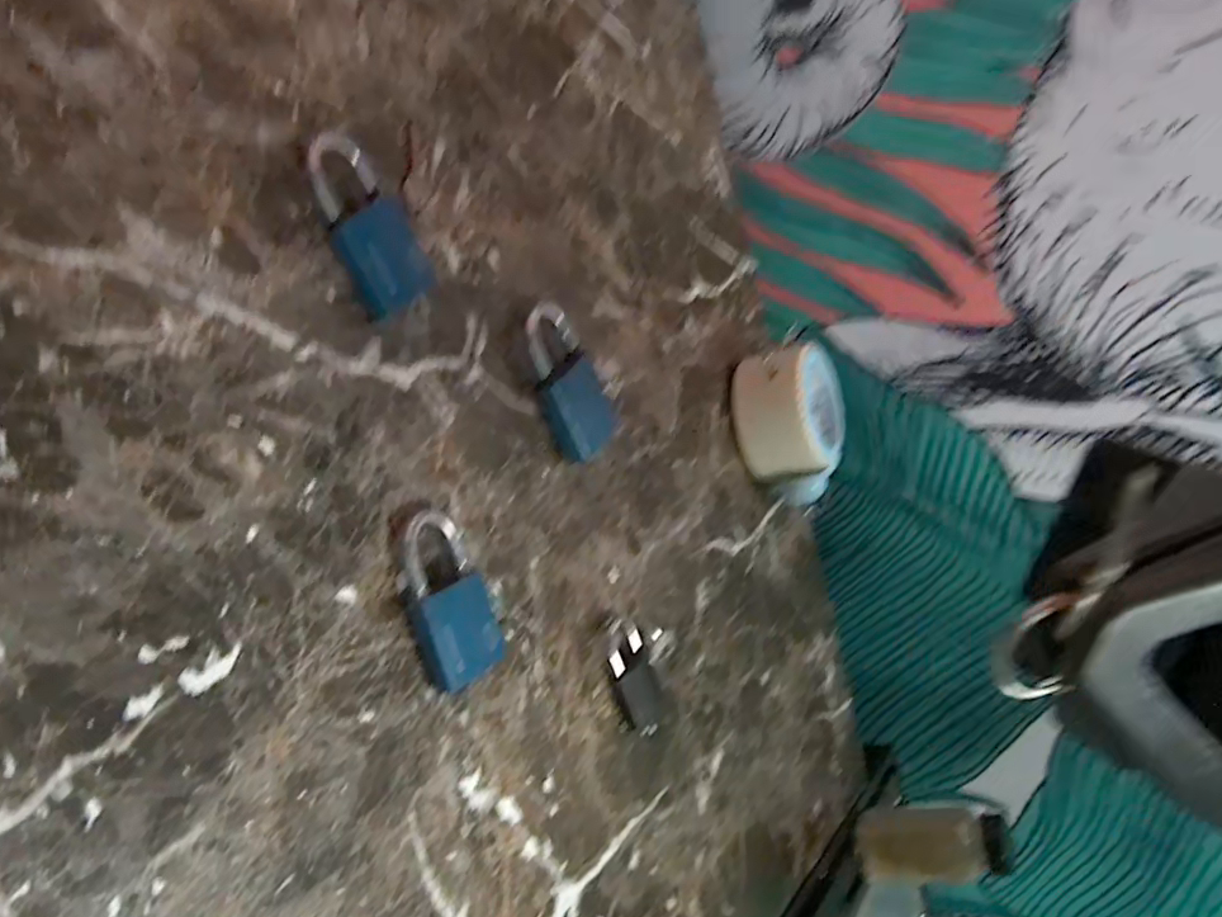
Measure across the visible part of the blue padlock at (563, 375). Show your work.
Real span ≈ 7.4 cm
Edges: (535, 306), (595, 453)
Apparent span = √((595 - 535)² + (453 - 306)²) = 159 px
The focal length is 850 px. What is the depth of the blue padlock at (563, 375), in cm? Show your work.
Distance from the camera = focal length · real span / apparent span = 850 · 7.4 / 159 = 39.6 cm
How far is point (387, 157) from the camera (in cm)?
35.5
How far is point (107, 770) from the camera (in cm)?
22.6
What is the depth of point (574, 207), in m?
0.47
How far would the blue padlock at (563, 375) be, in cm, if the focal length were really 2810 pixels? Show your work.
Distance from the camera = focal length · real span / apparent span = 2810 · 7.4 / 159 = 130.8 cm
